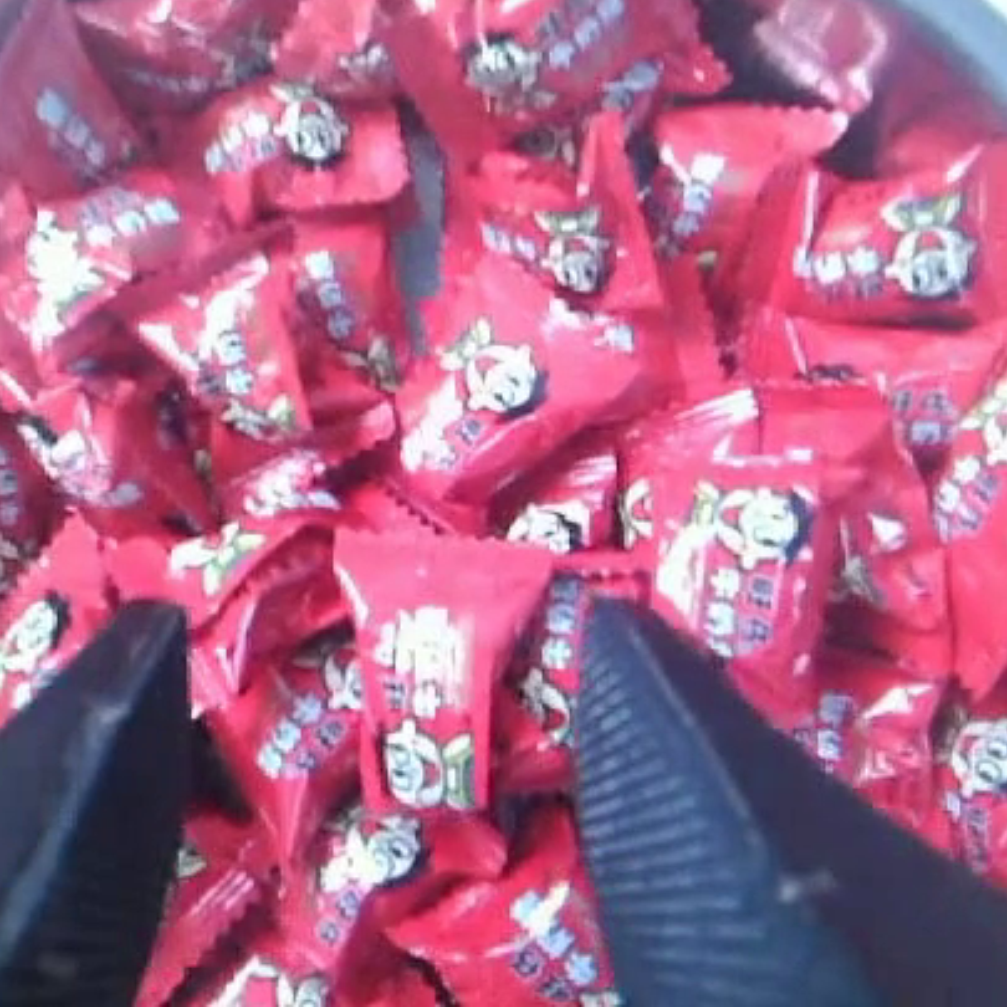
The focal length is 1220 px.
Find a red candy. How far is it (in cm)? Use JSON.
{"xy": [441, 602], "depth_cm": 16.9}
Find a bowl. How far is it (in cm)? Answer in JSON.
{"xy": [873, 13], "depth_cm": 17.4}
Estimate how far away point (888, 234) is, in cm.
17.9
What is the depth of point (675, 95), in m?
0.195
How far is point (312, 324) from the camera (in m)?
0.190
